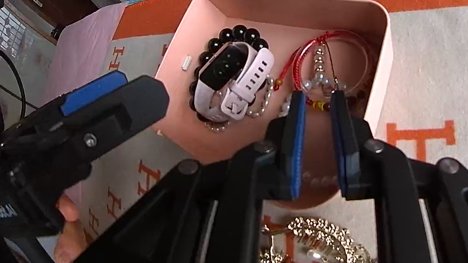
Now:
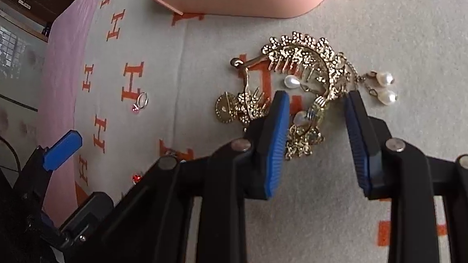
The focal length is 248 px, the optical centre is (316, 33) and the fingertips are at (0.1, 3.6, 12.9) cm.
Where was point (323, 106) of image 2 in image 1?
out of view
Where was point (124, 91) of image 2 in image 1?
[141, 187]
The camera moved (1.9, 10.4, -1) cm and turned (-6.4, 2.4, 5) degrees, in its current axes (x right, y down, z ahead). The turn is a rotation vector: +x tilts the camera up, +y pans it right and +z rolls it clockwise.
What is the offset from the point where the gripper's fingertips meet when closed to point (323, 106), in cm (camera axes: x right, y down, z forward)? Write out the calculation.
In image 1: out of view, so can't triangulate
Depth ≈ 12.9 cm
Right of the camera = (x − centre x) × depth ÷ focal length = (323 − 316) × 12.9 ÷ 248 = 0.4 cm
Down from the camera = (y − centre y) × depth ÷ focal length = (106 − 33) × 12.9 ÷ 248 = 3.8 cm
From the fingertips = (right, down, depth) − fingertips = (0.4, 3.8, 12.9) − (0.1, 3.6, 12.9) = (0.3, 0.2, 0.0) cm
Is that point where the fingertips would close? yes
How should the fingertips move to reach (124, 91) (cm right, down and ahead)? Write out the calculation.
In image 1: (141, 187)
Lens distortion: too large to triangulate
Depth ≈ 20.1 cm
Right of the camera ≈ -20.6 cm
Down from the camera ≈ 6.2 cm
From the fingertips = (right, down, depth) − fingertips = (-20.6, 6.2, 20.1) − (0.1, 3.6, 12.9) = (-20.7, 2.6, 7.2) cm
Is that point where the fingertips would close? no
